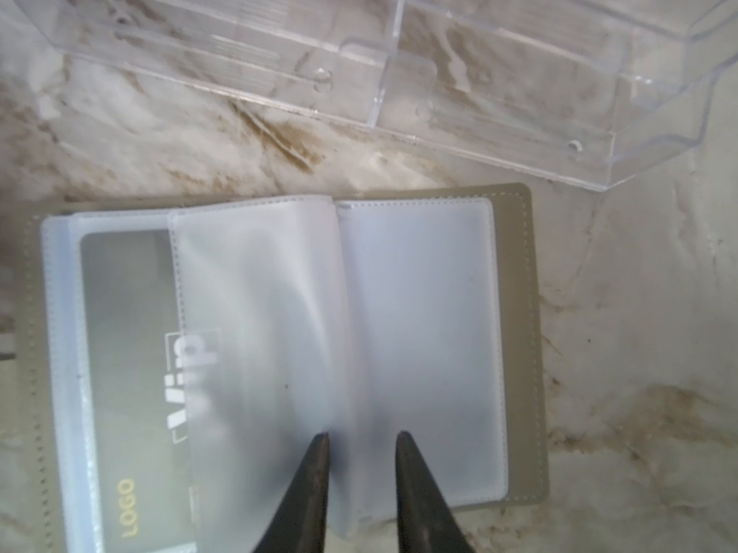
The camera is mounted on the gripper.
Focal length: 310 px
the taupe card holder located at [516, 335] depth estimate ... 118mm.
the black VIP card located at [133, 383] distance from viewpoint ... 95mm.
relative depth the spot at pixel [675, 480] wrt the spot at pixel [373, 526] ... 22mm.
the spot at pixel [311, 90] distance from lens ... 105mm.
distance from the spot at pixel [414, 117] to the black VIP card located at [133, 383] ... 124mm.
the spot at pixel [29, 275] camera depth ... 90mm.
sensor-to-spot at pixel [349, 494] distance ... 101mm.
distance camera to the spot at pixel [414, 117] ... 111mm.
